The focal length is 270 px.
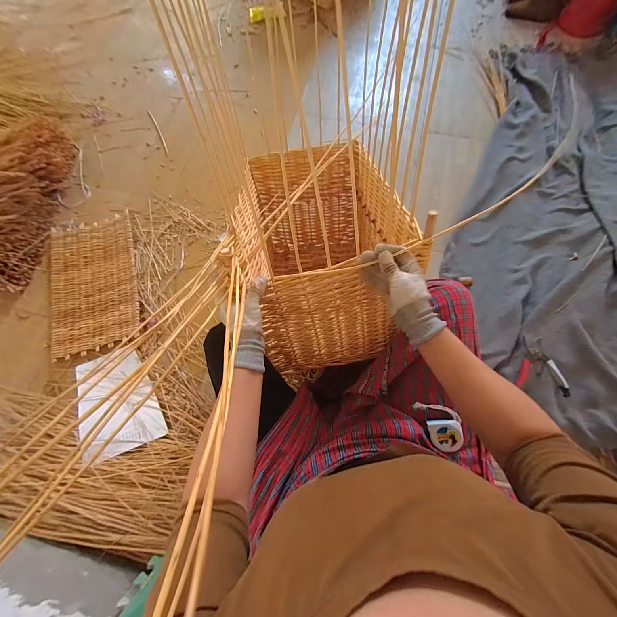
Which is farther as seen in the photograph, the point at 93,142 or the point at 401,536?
the point at 93,142

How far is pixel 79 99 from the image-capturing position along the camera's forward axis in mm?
1304

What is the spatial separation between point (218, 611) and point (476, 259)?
117.5 cm

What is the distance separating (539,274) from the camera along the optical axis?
0.94 m

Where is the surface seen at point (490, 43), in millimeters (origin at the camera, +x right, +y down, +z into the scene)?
(871, -1269, 1287)

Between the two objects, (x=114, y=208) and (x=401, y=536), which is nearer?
(x=401, y=536)

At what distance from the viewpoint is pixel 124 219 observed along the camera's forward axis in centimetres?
110.2

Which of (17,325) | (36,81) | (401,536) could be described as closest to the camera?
(401,536)

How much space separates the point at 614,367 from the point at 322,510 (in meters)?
1.01

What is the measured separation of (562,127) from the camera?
1.12 metres

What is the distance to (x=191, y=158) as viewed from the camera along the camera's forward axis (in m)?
1.19

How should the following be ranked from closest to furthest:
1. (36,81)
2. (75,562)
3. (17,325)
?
(75,562) < (17,325) < (36,81)

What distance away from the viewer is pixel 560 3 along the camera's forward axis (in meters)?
1.27

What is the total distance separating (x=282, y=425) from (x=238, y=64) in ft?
5.69

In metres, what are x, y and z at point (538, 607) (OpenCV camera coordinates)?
(0.129, 0.168, 0.152)

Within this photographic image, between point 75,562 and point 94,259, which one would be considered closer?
point 75,562

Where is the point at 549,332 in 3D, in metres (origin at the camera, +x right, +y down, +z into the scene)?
(0.761, 0.075, 0.851)

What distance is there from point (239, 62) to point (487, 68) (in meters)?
1.20

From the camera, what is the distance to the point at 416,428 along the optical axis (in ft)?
1.57

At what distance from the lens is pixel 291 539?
232 mm

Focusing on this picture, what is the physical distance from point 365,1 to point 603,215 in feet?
4.45

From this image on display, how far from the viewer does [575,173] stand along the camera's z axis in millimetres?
1032

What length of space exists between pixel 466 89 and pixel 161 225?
1.51 meters
